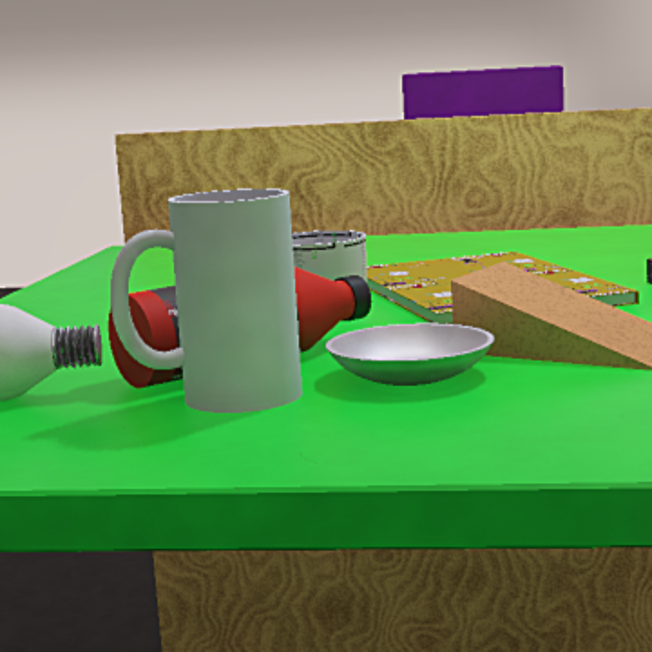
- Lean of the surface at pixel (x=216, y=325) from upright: 0°
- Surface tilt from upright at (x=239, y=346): 0°
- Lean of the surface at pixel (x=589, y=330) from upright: 72°
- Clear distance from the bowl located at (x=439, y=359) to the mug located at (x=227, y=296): 18mm
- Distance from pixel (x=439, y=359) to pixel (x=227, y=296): 122mm
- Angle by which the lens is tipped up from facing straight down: 78°
